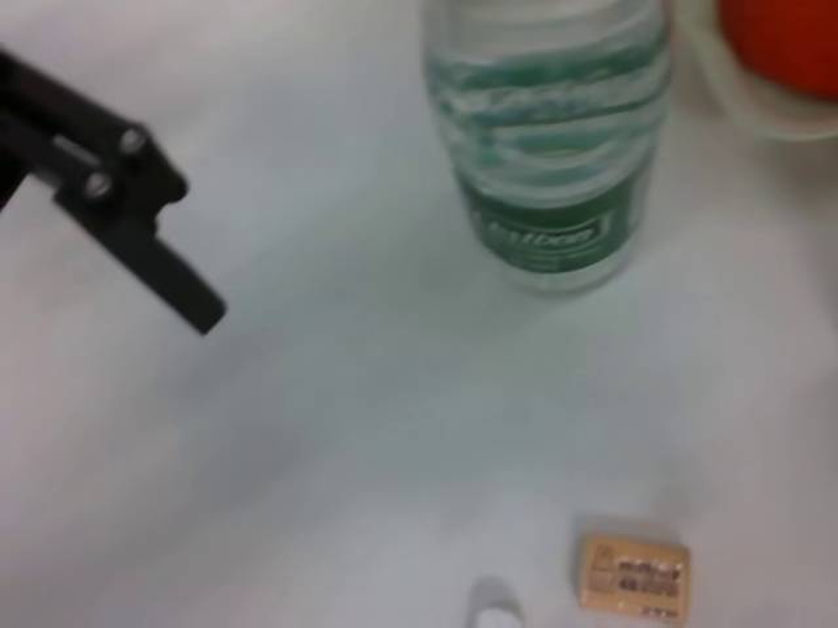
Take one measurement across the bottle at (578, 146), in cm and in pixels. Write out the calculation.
Physical span ≈ 5.3 cm
Edges: (447, 146), (655, 146)
Span in pixels = 655 − 447 = 208 px
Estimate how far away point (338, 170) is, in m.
0.310
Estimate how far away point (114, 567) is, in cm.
28.0
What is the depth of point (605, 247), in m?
0.242
